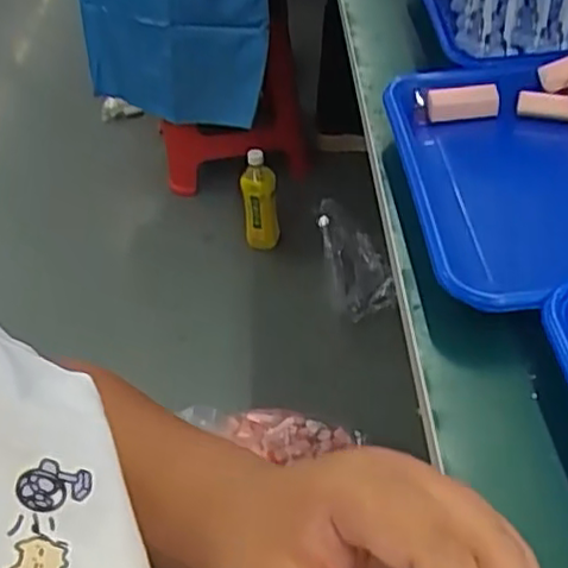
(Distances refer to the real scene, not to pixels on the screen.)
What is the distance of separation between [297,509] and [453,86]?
391 millimetres

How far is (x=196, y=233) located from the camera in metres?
1.737

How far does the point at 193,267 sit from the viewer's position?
1.803m

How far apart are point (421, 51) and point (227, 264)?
41.81 inches

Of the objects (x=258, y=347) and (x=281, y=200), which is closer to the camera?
(x=281, y=200)

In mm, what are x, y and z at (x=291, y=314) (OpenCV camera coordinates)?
(17, 65, 1670)

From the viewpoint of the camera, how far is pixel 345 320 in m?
1.574

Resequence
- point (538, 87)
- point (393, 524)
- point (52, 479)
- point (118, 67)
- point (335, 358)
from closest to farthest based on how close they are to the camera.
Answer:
point (393, 524), point (52, 479), point (538, 87), point (118, 67), point (335, 358)

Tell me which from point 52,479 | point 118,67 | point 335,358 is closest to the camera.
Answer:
point 52,479

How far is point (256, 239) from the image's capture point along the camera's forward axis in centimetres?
160.6

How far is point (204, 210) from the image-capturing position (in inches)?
66.55

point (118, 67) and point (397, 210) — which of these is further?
point (118, 67)

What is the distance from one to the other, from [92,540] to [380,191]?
315 millimetres

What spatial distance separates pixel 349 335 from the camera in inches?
62.89

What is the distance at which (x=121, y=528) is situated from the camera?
0.973ft

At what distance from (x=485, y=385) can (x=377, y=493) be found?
0.169 meters

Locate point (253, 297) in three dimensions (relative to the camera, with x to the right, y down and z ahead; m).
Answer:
(-0.067, 0.030, 1.721)

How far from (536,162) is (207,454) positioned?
351mm

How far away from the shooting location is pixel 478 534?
255 millimetres

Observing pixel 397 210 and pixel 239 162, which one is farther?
pixel 239 162

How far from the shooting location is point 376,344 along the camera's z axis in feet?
5.177

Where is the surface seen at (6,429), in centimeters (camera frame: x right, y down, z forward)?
(-10.4, 5.5, 29.1)

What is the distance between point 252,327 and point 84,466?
4.855 feet
